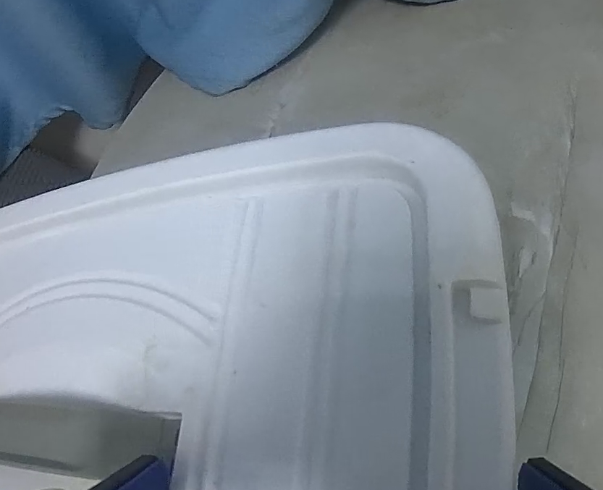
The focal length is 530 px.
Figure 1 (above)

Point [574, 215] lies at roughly 34.0 centimeters from the camera.
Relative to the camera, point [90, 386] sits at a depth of 16.6 centimeters.
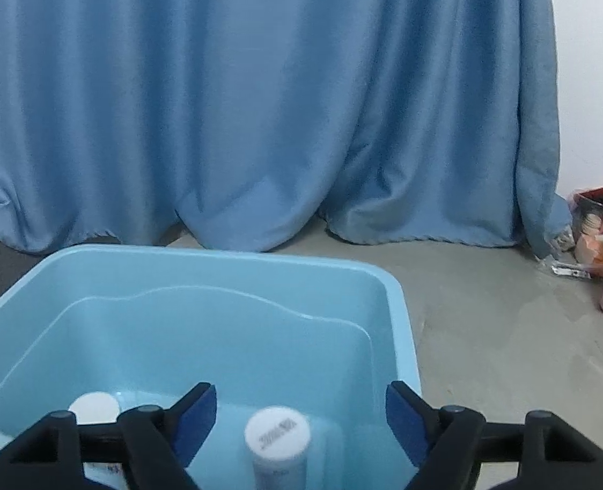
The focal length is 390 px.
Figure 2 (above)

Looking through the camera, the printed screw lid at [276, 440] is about 25.9 centimeters away.
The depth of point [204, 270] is 33.2 centimeters.
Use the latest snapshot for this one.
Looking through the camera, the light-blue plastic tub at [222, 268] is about 32.9 centimeters away.
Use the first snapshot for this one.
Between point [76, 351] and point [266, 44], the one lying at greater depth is point [266, 44].
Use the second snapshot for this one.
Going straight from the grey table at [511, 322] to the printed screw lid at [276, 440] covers 44.3 centimeters.
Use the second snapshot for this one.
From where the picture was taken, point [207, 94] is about 70.8 centimeters away.
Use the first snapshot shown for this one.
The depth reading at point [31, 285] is 20.6 centimeters.
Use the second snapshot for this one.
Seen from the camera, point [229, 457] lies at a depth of 32.8 centimeters.
